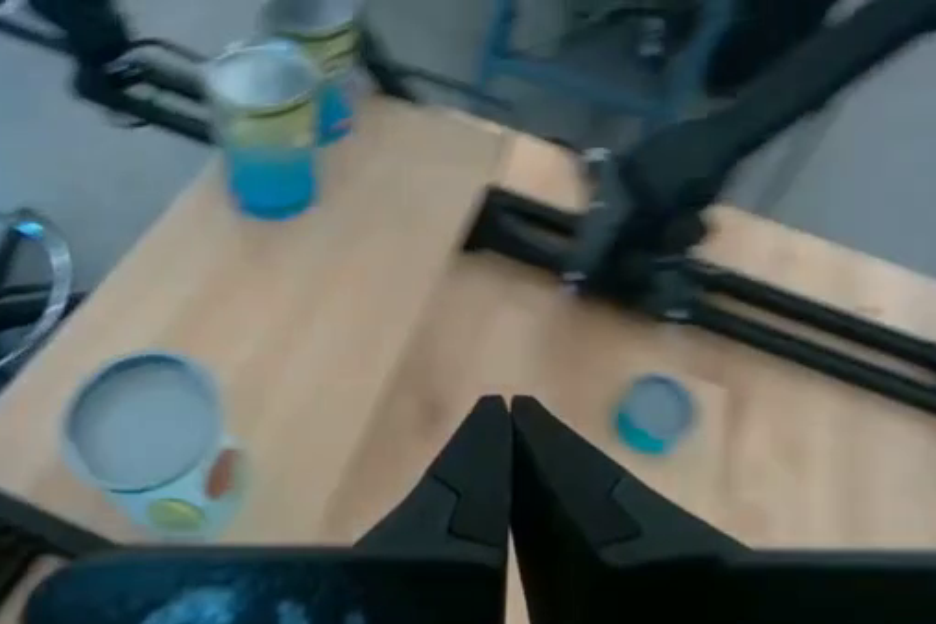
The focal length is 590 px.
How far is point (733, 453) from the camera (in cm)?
52.8
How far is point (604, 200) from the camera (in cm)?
62.1
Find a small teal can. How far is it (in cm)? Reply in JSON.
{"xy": [652, 410], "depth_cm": 50.9}
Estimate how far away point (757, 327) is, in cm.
59.0
